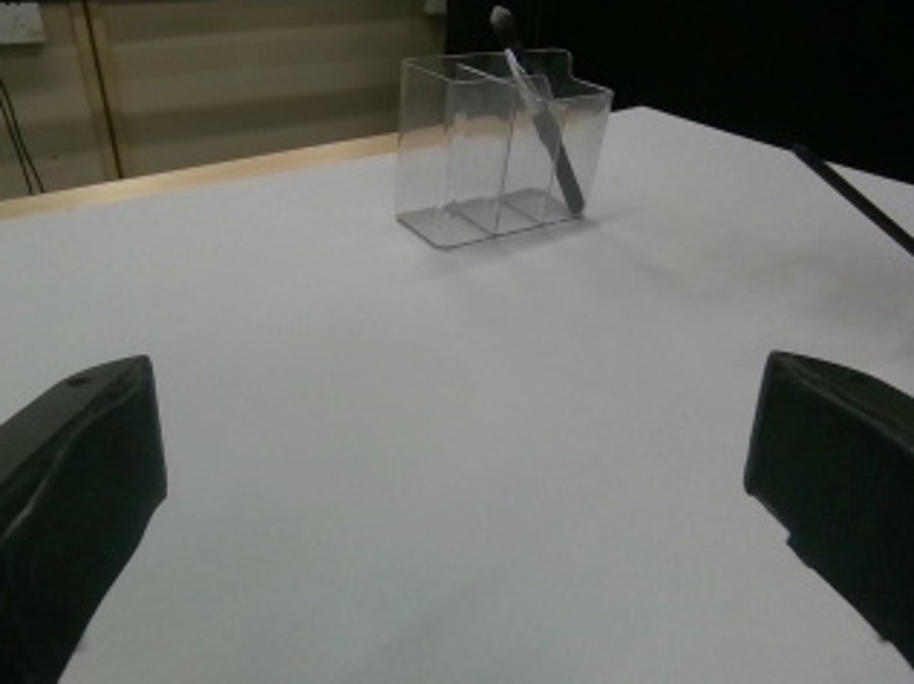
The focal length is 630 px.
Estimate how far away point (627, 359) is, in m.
0.303
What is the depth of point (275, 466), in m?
0.236
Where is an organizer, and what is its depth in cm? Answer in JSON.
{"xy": [500, 142], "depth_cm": 36.4}
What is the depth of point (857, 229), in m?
0.446
